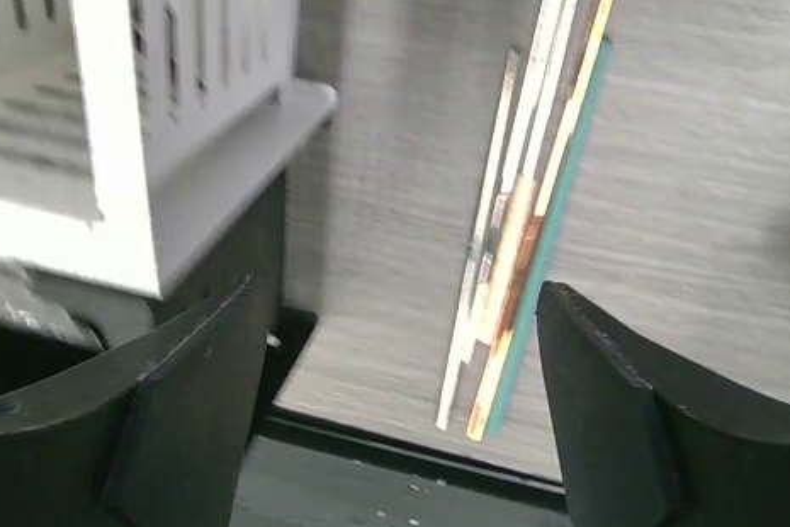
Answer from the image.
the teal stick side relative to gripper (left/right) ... Right.
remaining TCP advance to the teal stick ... 82 mm.
